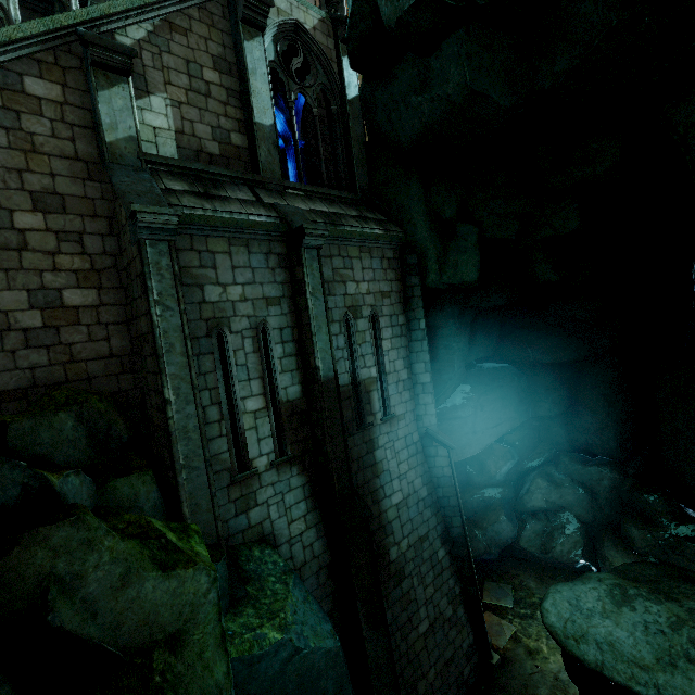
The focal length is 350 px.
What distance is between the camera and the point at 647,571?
7.91 m

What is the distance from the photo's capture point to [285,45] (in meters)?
9.43

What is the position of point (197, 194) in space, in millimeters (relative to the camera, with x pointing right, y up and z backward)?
(-2947, 2989, -6809)

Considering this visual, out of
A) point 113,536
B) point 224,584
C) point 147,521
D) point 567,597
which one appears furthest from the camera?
point 567,597

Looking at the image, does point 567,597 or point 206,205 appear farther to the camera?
point 567,597

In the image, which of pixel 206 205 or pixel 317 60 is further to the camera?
pixel 317 60

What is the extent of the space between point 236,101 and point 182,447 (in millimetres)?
8049

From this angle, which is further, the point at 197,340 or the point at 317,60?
the point at 317,60

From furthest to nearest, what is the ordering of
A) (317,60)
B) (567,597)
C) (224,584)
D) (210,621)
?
(317,60)
(567,597)
(224,584)
(210,621)

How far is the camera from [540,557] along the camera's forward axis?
1516 centimetres

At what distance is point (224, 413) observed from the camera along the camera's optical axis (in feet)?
22.7

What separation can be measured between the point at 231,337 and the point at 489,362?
47.5 ft

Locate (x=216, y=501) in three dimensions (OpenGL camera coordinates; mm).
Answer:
(-2330, -2736, -6188)

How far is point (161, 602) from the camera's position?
370cm

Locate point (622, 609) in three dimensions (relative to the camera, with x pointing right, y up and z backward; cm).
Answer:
(528, -503, -666)

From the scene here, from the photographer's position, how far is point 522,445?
1650cm

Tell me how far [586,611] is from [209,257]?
33.3 feet

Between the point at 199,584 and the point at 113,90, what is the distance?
826cm

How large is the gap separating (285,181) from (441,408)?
10169 millimetres

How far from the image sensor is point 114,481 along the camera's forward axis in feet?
16.6

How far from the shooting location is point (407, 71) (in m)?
7.79

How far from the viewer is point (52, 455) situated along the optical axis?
488cm

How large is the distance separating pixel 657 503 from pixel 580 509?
8.97 feet
